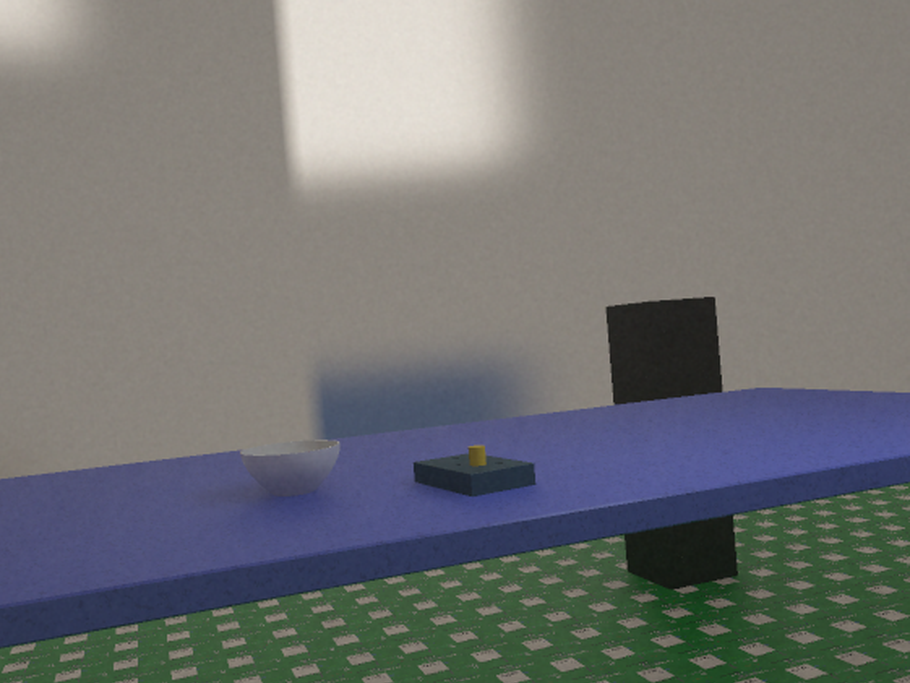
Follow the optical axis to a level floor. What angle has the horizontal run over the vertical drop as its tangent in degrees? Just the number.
90
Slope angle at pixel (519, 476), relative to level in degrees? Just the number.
89
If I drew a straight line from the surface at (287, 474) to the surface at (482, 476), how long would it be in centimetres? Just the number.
20.9
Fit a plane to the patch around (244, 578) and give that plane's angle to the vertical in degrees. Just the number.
0
